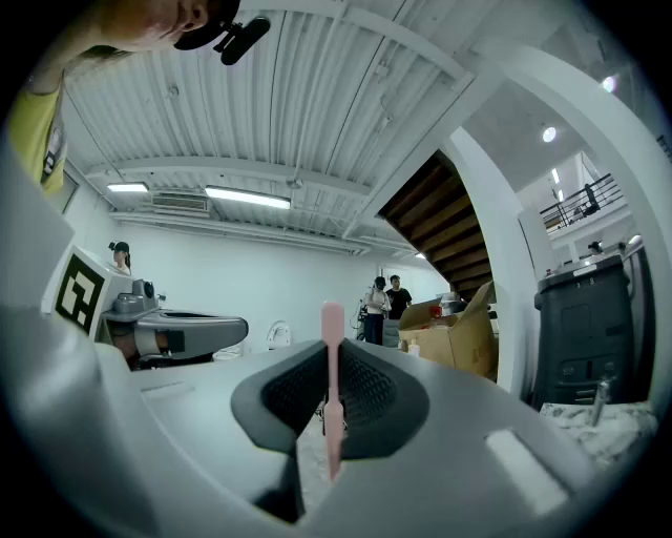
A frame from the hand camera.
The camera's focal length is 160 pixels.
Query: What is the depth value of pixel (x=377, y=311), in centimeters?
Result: 243 cm
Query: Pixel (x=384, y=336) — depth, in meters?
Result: 1.74 m
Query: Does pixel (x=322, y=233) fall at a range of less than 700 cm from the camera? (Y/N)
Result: Y
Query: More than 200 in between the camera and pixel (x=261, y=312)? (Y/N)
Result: N
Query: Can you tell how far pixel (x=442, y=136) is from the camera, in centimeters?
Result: 102 cm
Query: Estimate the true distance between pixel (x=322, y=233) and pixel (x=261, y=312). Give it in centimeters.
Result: 206 cm
